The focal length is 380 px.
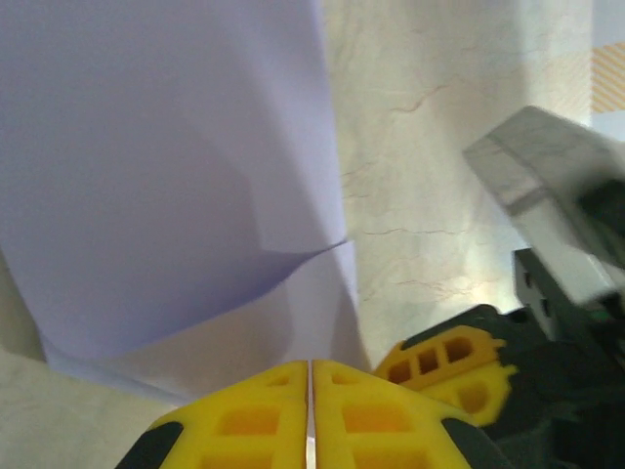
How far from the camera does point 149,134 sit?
87mm

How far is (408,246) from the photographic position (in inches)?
6.81

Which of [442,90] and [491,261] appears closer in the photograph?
[442,90]

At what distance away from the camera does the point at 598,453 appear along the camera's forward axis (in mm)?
103

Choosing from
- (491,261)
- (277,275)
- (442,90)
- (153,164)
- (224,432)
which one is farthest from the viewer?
(491,261)

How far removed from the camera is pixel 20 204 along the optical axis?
0.231 feet

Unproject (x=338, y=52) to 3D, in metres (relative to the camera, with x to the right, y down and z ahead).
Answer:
(0.011, -0.063, 0.131)

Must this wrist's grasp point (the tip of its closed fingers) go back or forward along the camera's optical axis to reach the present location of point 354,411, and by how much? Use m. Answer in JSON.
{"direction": "back", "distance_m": 0.022}

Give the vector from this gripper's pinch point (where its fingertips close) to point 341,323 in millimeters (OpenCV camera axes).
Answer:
(12, -3, 48)

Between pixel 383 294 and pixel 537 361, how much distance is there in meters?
0.061

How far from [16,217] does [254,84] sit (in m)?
0.066

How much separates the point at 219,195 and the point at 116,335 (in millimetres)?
41

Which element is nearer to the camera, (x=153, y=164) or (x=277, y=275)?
(x=153, y=164)

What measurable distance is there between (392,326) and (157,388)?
0.105 meters

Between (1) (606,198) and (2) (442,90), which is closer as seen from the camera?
(1) (606,198)

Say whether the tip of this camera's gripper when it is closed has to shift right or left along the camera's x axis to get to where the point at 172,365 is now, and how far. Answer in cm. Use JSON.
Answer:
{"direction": "left", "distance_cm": 3.4}

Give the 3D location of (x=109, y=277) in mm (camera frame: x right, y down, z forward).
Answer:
(-43, 9, 82)

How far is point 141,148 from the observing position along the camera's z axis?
0.280 feet

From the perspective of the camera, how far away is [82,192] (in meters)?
0.078

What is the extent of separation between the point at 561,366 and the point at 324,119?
0.339 ft

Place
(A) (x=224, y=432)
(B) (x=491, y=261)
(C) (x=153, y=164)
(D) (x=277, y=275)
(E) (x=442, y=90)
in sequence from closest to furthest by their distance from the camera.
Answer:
(A) (x=224, y=432)
(C) (x=153, y=164)
(D) (x=277, y=275)
(E) (x=442, y=90)
(B) (x=491, y=261)

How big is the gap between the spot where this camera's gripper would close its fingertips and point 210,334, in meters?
0.029

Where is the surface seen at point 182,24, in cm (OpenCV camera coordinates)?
(-3.0, -5.0, 9.1)

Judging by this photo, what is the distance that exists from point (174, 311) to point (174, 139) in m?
0.042

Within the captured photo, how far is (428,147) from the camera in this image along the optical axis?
0.181 metres

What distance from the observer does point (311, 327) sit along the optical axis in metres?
0.130

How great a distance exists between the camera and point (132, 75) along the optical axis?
8.3cm
